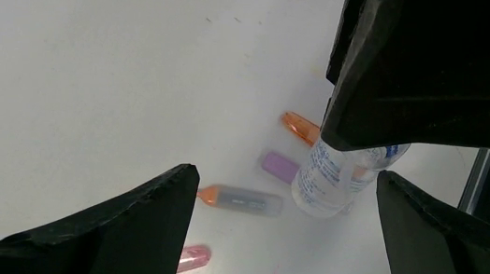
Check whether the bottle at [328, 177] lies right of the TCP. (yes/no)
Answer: Yes
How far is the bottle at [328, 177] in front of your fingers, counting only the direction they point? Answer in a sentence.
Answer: In the gripper's forward direction, the gap from the tips to the bottle at [328, 177] measures 1.1 centimeters.
